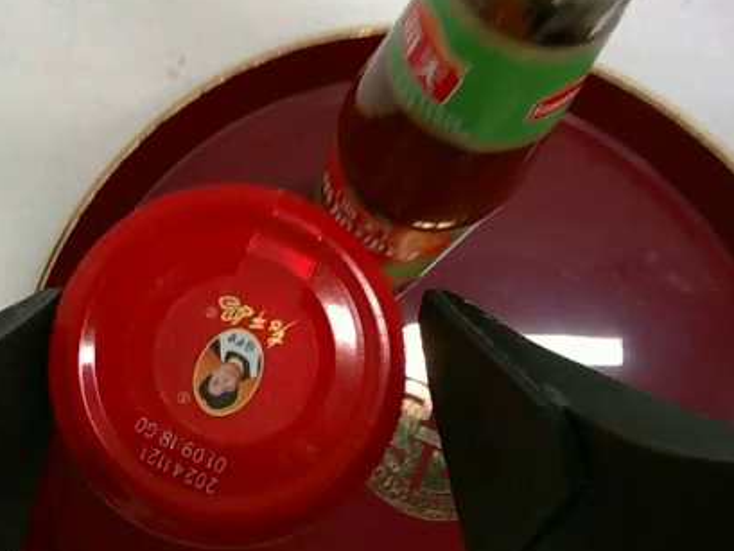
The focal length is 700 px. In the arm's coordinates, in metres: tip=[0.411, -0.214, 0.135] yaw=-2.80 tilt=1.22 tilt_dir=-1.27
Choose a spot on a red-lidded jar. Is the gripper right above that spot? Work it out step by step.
Red-lidded jar: at (225, 390)
Going straight down, the gripper lands at: (242, 306)
Gap right in the picture ≈ -0.005 m
Gap up in the picture ≈ -0.020 m
Picture right, in the arm's axes = (cos(yaw), sin(yaw)) = (cos(-2.80), sin(-2.80)) = (-0.942, -0.335)
Picture up, in the arm's axes = (-sin(yaw), cos(yaw)) = (0.335, -0.942)
Move = gap right × picture right + gap up × picture up = -0.005 × (-0.942, -0.335) + (-0.020) × (0.335, -0.942) = (-0.002, 0.021) m
Goal = tip + move = (0.411, -0.214) + (-0.002, 0.021) = (0.409, -0.193) m
Distance to move = √((-0.002)² + 0.021²) = 0.021 m
Lined up (within 0.02 m)? 0.021 ≥ 0.02, so no
